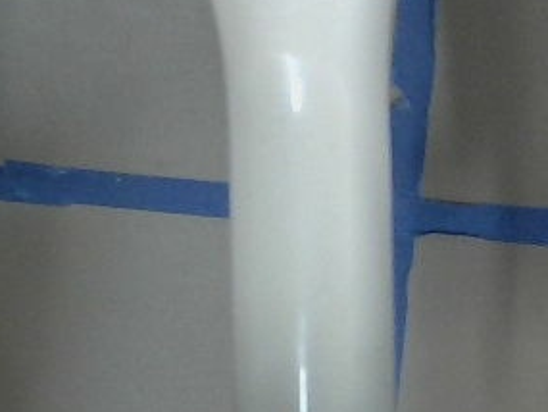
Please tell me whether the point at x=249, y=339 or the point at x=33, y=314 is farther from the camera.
point at x=33, y=314
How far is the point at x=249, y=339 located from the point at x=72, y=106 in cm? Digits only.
11.6
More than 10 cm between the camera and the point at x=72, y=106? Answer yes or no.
Yes
